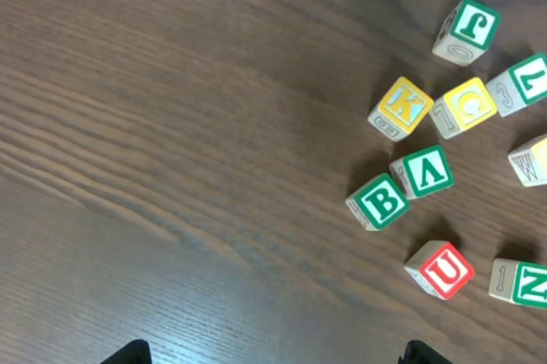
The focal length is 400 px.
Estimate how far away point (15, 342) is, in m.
0.30
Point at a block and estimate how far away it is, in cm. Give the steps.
Position in the image: (526, 82)
Edge pixels: (513, 66), (532, 103)
Apparent size = sqrt((532 - 513)**2 + (103 - 66)**2) = 42 px
True size ~ 2.9 cm
Distance = focal length * true size / apparent size = 400 * 2.9 / 42 = 27.6 cm
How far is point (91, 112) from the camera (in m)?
0.30
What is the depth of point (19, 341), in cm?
30.1
